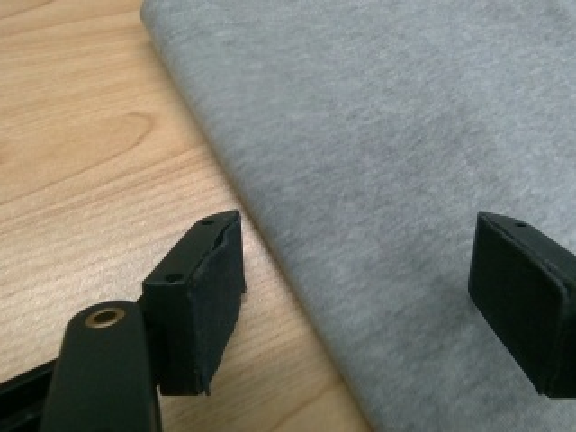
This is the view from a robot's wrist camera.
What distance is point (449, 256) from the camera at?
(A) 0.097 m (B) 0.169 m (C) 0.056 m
A
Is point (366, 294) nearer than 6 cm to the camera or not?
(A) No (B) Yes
A
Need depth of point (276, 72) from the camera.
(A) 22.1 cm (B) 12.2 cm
B
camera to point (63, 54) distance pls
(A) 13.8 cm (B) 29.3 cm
A
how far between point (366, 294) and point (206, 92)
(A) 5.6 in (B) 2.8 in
B
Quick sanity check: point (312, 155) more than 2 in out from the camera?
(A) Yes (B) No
A
